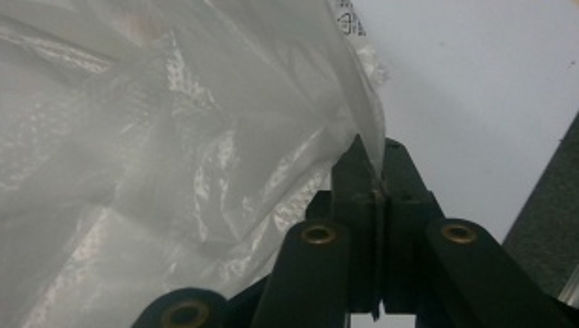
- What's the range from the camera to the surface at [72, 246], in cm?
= 29.5
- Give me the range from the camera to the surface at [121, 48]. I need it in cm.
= 31.6
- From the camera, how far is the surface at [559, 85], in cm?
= 33.7
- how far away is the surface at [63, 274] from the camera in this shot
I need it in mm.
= 293
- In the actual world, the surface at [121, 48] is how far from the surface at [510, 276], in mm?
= 320
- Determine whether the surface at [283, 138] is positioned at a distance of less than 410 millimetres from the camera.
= Yes.
